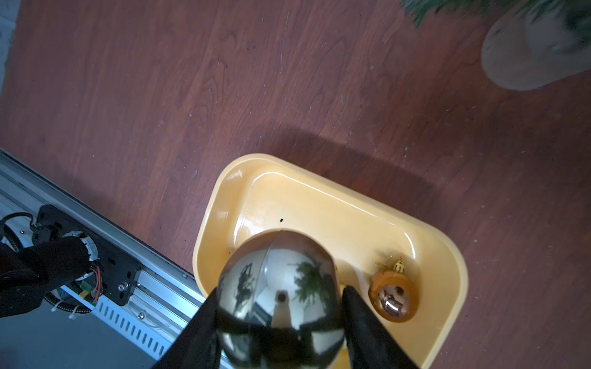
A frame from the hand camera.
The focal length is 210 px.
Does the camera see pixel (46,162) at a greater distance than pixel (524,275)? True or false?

True.

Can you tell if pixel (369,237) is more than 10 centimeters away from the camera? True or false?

True.

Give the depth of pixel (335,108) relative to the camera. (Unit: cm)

24.9 centimeters.

